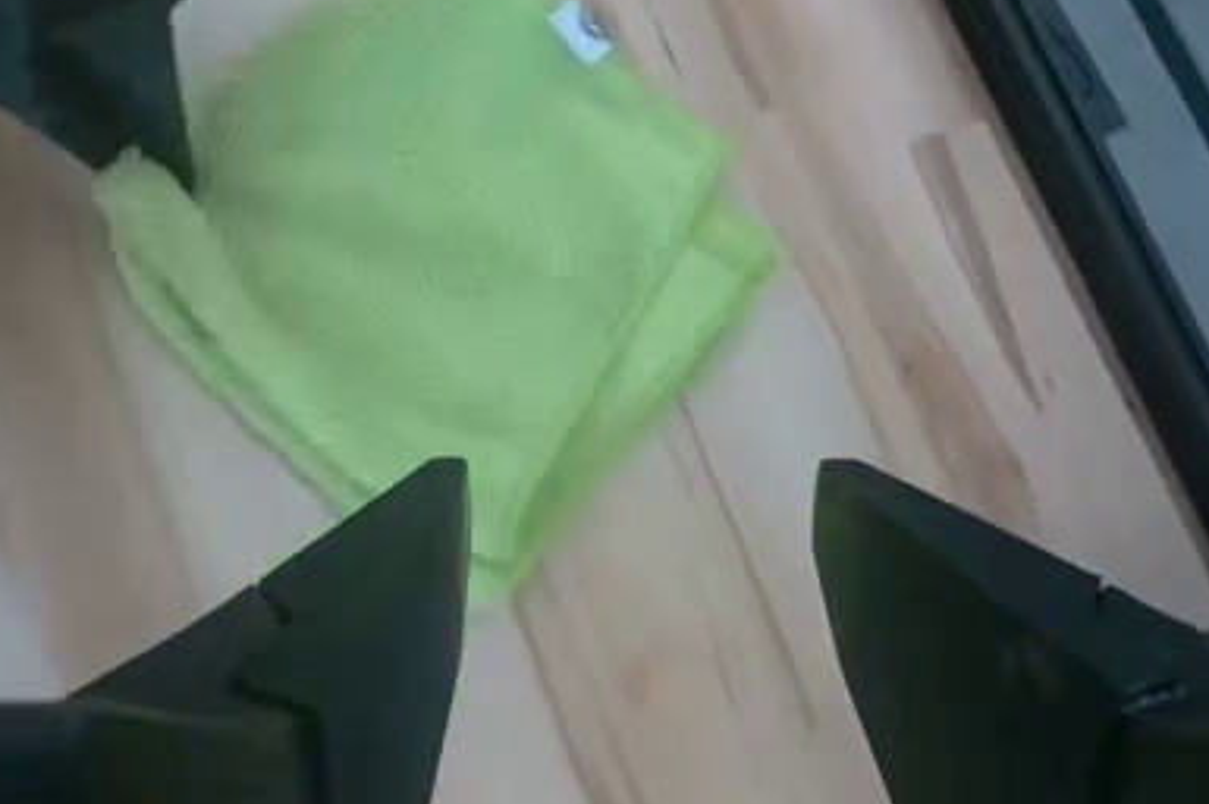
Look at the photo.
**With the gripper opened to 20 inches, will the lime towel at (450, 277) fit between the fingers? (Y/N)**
Y

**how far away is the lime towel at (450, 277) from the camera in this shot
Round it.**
Estimated at 0.30 metres.

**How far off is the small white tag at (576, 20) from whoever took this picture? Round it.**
It's 0.34 metres away.

